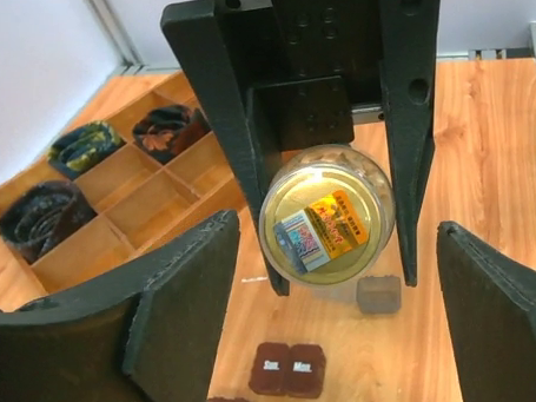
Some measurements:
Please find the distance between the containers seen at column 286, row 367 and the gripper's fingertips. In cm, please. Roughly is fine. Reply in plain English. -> approx 27 cm
